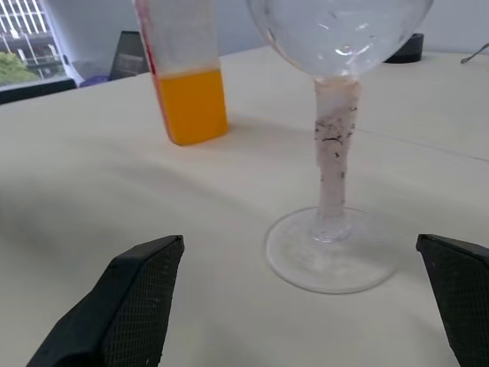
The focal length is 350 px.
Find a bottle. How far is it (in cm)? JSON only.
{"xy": [176, 27], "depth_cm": 28.4}
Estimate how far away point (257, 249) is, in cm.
18.1
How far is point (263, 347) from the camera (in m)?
0.126
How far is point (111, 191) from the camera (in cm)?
25.7
